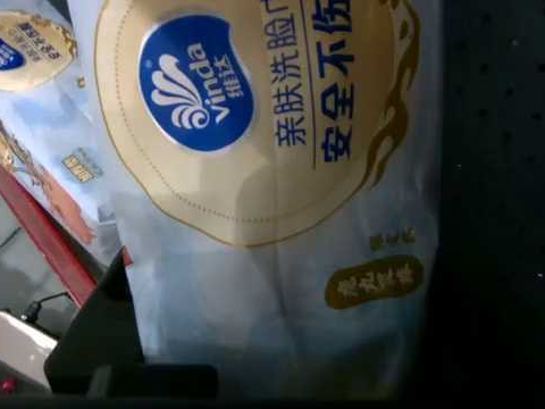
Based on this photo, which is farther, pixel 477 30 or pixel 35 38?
pixel 477 30

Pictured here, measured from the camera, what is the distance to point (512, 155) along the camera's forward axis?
0.292 m

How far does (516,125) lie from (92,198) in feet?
0.937

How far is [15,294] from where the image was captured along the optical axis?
39.96 inches

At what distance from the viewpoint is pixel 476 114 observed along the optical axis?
0.968 ft

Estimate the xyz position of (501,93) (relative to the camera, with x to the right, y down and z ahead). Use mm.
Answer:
(160, -78, 273)

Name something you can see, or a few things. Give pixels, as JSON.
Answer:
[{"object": "wrapper", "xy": [266, 170]}]

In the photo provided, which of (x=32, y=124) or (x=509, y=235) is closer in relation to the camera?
(x=32, y=124)

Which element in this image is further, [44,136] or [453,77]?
[453,77]

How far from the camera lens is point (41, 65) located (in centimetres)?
19.3

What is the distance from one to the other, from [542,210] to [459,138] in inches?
3.18

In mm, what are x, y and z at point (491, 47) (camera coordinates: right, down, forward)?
(146, -106, 261)

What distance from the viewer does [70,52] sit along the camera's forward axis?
204mm

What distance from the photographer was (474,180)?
0.326 meters

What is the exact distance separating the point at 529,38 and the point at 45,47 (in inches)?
11.48

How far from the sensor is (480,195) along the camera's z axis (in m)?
0.328

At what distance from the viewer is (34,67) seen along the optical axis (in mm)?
191

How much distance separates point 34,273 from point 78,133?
106.9cm
